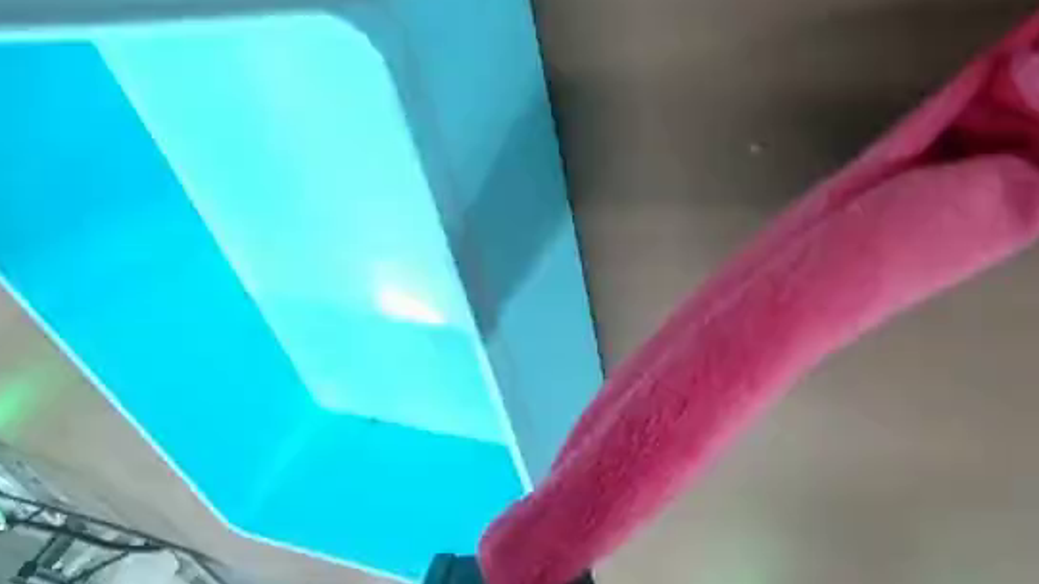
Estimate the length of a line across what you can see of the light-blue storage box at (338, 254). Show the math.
Real size ≈ 25.5 cm
Opposite edges: (6, 288), (575, 231)
Size in the image = √((575 − 6)² + (288 − 231)²) = 572 px
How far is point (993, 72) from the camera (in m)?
0.18
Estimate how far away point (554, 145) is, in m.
0.28
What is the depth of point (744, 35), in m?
0.24
